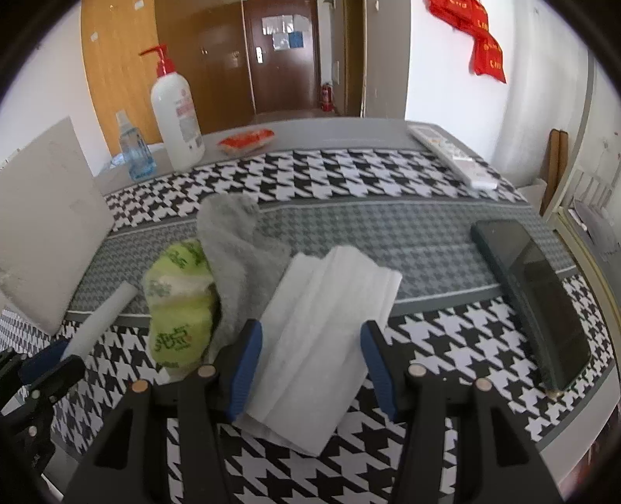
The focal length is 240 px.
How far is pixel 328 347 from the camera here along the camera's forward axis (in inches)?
4.56

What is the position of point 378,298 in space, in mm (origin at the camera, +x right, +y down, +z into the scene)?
(39, 20, 132)

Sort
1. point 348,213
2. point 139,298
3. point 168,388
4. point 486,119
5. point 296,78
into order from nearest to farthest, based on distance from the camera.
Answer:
point 168,388
point 139,298
point 348,213
point 486,119
point 296,78

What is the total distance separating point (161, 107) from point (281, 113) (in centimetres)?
346.9

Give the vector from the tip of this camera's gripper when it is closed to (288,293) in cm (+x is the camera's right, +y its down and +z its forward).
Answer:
(-1.4, -2.0, 0.8)

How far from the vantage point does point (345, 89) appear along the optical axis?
2077mm

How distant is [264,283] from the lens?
0.137 m

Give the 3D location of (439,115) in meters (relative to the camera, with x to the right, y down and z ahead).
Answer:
(0.701, -0.809, 0.967)

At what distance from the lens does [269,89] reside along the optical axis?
109.68 inches

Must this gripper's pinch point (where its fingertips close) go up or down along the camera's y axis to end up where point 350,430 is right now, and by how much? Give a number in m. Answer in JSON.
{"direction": "down", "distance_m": 0.046}

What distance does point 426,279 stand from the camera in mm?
151

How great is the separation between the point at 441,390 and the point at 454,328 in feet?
0.259

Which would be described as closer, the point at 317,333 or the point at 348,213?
the point at 317,333

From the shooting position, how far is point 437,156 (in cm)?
28.1

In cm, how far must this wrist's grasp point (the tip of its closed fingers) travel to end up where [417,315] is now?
6.5

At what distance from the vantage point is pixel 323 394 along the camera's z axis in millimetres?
103

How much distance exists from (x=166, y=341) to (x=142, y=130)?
155.9 centimetres

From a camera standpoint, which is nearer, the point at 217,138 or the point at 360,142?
the point at 360,142

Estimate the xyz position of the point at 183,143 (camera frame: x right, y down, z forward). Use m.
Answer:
(-0.171, -0.162, 0.255)

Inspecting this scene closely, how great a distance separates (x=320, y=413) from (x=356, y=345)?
4.0 centimetres

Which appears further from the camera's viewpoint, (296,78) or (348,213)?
(296,78)

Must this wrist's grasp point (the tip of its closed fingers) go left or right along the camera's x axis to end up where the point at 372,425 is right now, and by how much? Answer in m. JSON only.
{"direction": "right", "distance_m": 0.030}

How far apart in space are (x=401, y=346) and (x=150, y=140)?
160.8 centimetres

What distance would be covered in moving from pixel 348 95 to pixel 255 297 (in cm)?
272.0

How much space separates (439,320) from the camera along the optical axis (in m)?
0.130

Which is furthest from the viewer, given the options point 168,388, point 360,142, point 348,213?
point 360,142

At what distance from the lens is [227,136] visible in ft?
1.183
